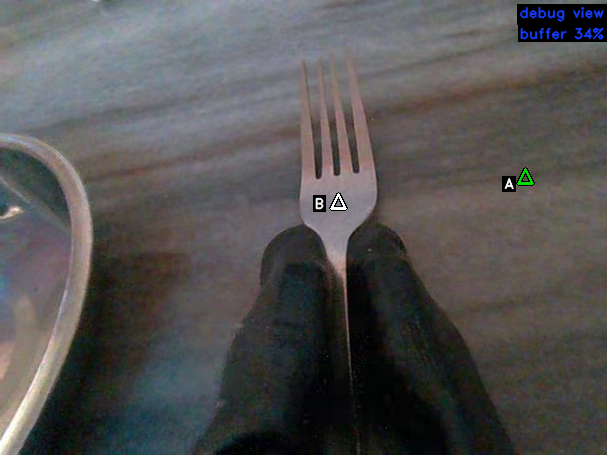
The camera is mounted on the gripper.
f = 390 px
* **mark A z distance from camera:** 10.5 centimeters
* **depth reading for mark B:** 11.0 centimeters
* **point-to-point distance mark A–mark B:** 5.2 centimeters
